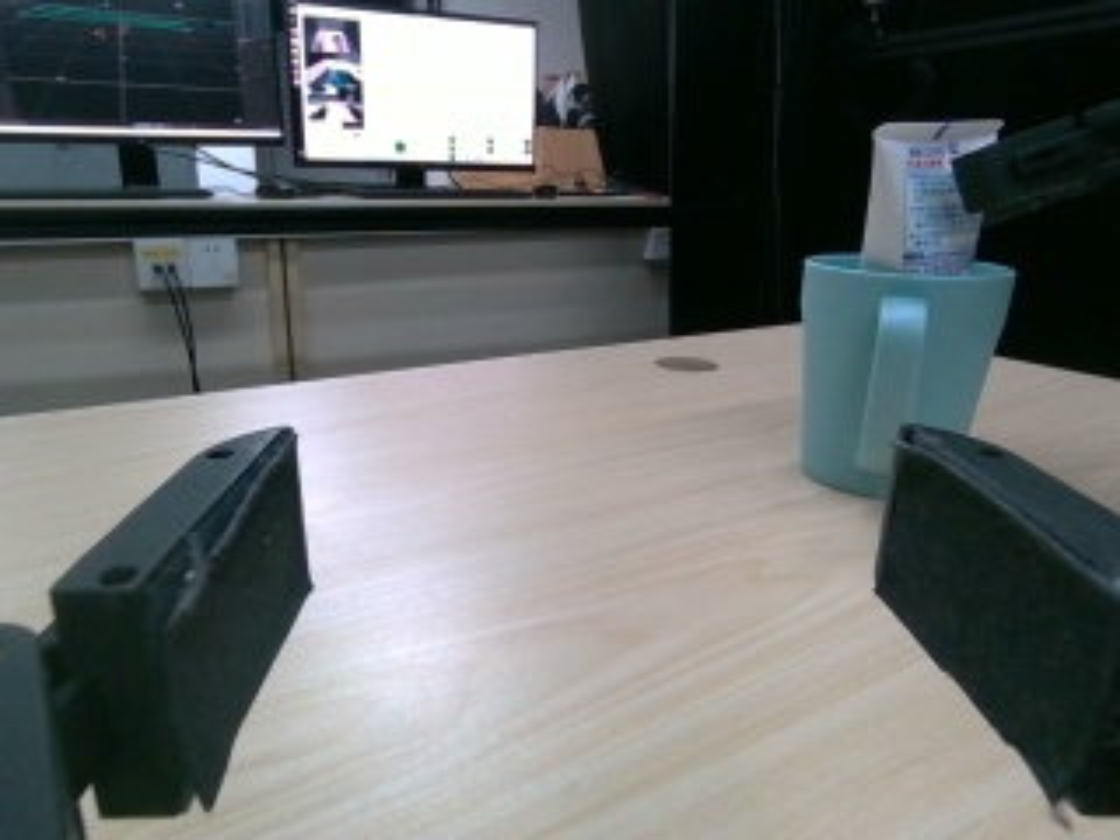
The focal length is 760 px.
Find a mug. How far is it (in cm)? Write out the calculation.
Pixel: (901, 330)
Edge pixels: (803, 370), (981, 383)
Size in the image = sqrt((981 - 803)^2 + (383 - 370)^2) = 178 px
Real size: about 7.2 cm
Distance = focal length * real size / size in the image = 760 * 7.2 / 178 = 30.7 cm
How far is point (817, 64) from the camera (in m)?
1.339
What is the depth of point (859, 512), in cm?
32.5
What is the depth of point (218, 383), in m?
1.385
